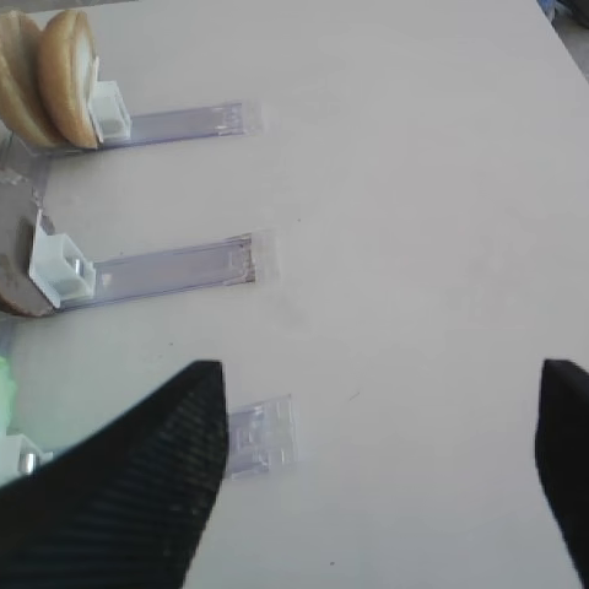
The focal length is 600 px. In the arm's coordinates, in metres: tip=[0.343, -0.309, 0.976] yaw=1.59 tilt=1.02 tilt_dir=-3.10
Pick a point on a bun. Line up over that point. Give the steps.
Bun: pixel (66, 46)
Spot straight below the gripper: (393, 581)
Error right in the image: about -0.216 m
Error up in the image: about 0.315 m
Image right, in the arm's axes = (cos(yaw), sin(yaw)) = (cos(1.59), sin(1.59)) = (-0.019, 1.000)
Image up, in the arm's axes = (-sin(yaw), cos(yaw)) = (-1.000, -0.019)
Move = error right * image right + error up * image up = -0.216 * (-0.019, 1.000) + 0.315 * (-1.000, -0.019) = (-0.311, -0.222) m
Target = tip + move = (0.343, -0.309) + (-0.311, -0.222) = (0.032, -0.531) m
Length of the move = sqrt((-0.311)^2 + (-0.222)^2) = 0.382 m
Already lined up (within 0.02 m)? 0.382 >= 0.02, so no
